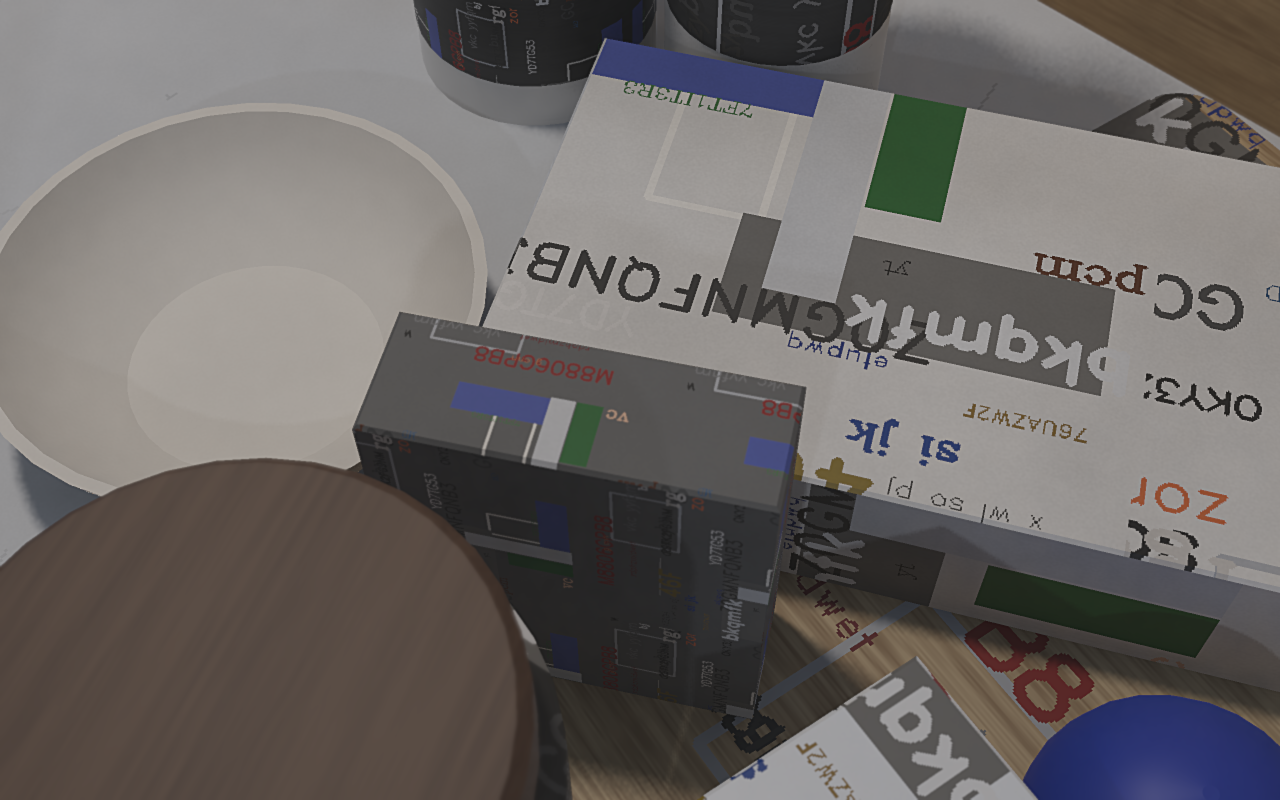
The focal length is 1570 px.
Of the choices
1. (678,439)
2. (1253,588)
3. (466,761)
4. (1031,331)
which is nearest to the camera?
(466,761)

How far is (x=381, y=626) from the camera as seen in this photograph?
19.8 cm

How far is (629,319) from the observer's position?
350 mm

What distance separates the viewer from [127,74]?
0.453m

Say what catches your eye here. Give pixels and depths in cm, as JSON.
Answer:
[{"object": "box", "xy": [600, 497], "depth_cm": 27.7}]

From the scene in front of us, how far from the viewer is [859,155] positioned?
378 millimetres

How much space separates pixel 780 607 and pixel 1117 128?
0.180m

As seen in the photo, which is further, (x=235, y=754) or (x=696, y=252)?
(x=696, y=252)

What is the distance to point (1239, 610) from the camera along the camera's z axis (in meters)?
0.320

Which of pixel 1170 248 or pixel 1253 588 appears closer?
pixel 1253 588

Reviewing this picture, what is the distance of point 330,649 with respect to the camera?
0.645 feet

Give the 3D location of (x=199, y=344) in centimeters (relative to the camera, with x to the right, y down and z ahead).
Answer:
(-11.0, -1.4, 39.3)

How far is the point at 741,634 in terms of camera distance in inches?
12.09

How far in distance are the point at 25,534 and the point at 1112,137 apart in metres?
0.275

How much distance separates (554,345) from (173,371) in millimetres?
142

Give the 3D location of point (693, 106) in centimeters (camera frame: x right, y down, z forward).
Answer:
(1.3, -7.2, 38.7)

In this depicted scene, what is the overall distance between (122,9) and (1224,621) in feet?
1.149

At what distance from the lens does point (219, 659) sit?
196 mm
